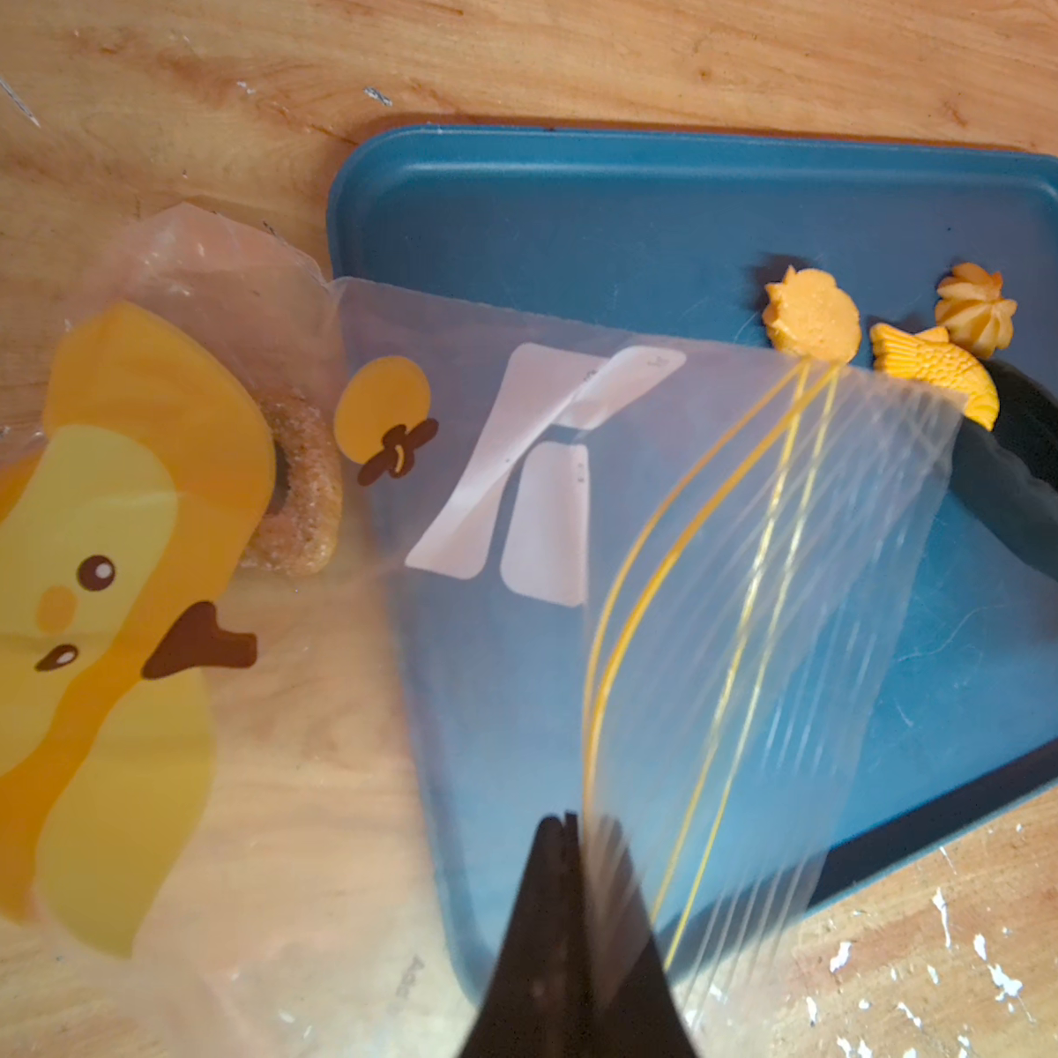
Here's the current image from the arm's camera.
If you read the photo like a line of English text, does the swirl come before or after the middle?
After.
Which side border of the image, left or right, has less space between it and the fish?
Right.
